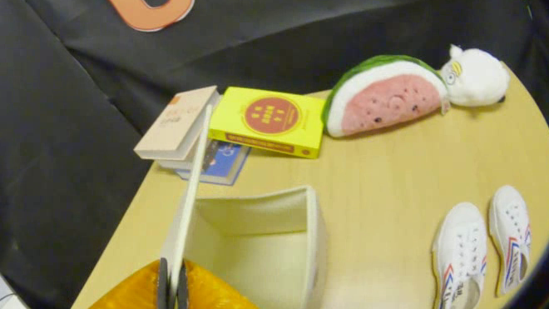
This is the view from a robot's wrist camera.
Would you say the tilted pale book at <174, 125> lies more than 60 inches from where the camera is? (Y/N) N.
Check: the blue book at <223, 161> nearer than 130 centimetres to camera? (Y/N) Y.
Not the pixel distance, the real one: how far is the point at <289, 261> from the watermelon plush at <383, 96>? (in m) Around 0.41 metres.
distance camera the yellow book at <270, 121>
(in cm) Around 63 centimetres.
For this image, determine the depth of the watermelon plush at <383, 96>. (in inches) Around 21 inches.
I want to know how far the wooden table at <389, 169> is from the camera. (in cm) Around 52 centimetres.
